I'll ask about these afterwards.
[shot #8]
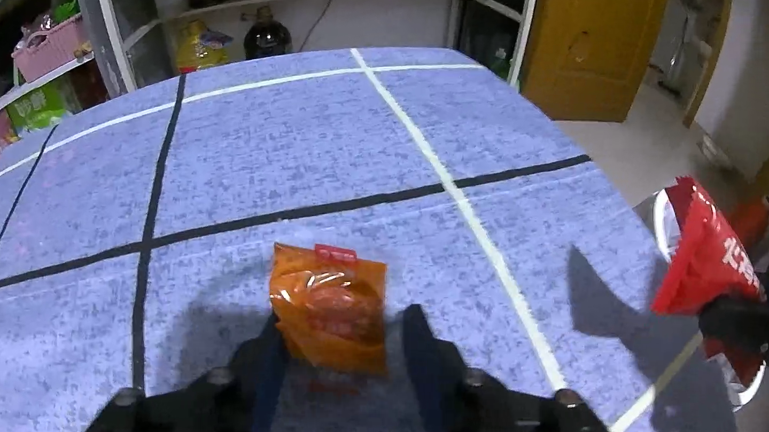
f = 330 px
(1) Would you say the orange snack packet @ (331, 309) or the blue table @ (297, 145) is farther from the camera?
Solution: The blue table, by depth.
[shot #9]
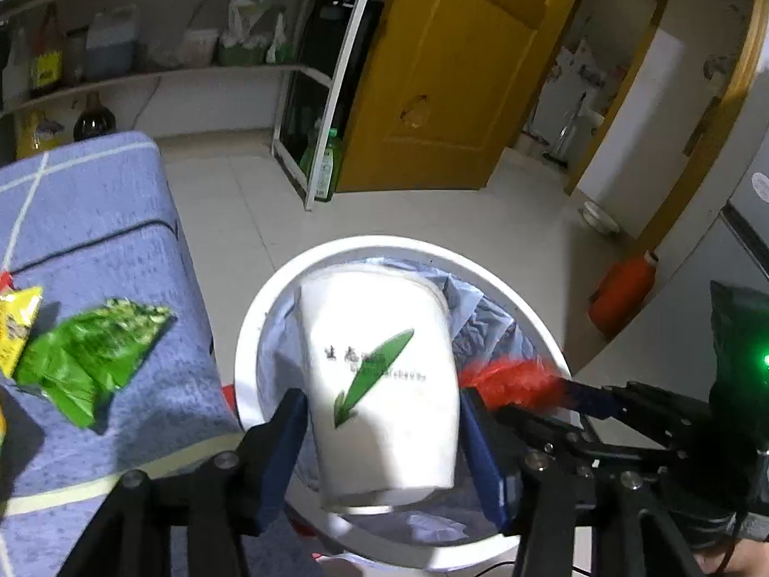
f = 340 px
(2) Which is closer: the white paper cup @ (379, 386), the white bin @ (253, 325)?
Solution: Looks like the white paper cup.
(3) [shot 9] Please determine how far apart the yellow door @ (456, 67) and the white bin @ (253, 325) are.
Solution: About 1102mm, straight-line.
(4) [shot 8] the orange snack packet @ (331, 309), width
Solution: Best guess: 42mm.
